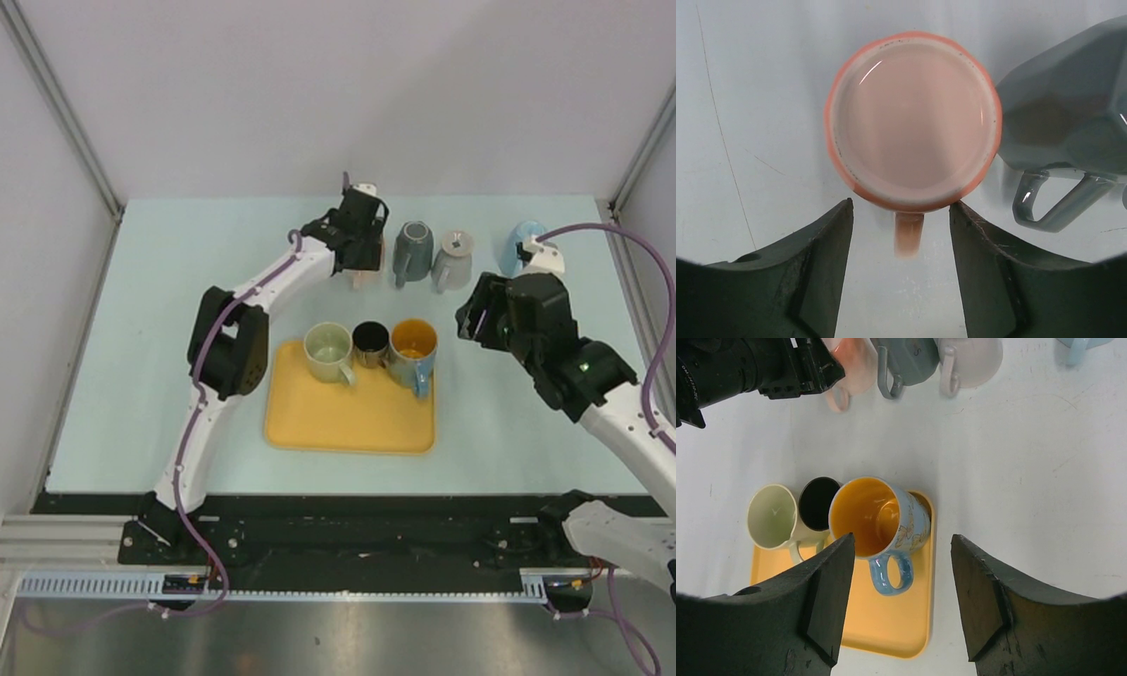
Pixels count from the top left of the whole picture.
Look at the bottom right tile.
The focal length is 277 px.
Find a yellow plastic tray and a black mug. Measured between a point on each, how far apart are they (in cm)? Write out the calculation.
Yellow plastic tray: at (908, 627), depth ≈ 36.5 cm
Black mug: at (819, 503), depth ≈ 36.1 cm
Offset across the image ≈ 20.2 cm
Depth offset = 36.5 - 36.1 = 0.4 cm
Distance = √(offset across the image² + depth offset²) = √(20.2² + 0.4²) = 20.2 cm
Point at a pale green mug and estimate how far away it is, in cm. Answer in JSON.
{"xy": [771, 518], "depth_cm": 39.9}
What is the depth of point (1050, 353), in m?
0.354
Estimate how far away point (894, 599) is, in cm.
37.7
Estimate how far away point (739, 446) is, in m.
0.527
